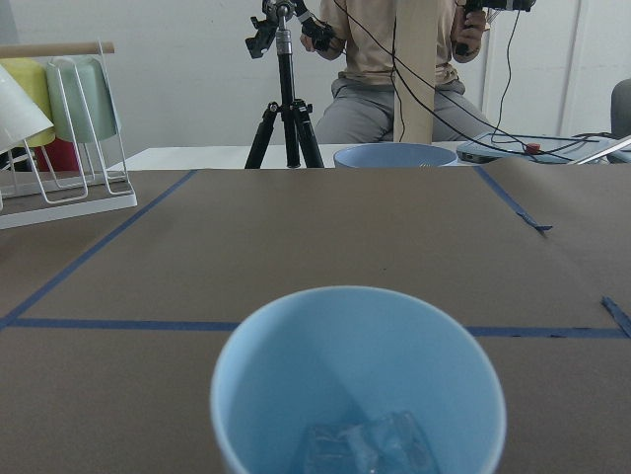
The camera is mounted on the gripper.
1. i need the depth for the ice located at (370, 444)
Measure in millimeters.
188 millimeters
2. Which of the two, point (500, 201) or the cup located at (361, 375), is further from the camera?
point (500, 201)
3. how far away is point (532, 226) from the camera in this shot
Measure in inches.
16.9 inches
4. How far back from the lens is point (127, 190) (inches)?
23.1 inches
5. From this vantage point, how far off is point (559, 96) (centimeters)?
237.3 centimeters
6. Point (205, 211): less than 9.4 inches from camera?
nope
